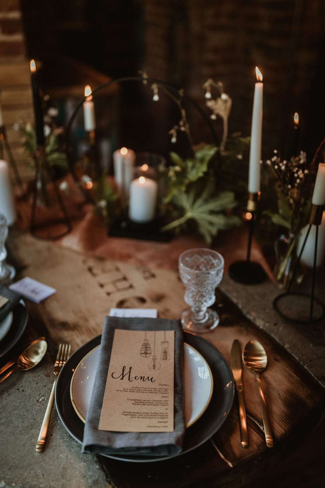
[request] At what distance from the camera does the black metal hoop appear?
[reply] 128.8 centimetres
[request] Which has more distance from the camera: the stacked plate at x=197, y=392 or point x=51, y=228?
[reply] point x=51, y=228
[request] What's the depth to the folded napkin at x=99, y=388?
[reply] 93.3 centimetres
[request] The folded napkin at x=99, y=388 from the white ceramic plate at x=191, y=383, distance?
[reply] 14.8 centimetres
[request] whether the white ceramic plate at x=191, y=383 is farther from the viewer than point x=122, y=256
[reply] nope
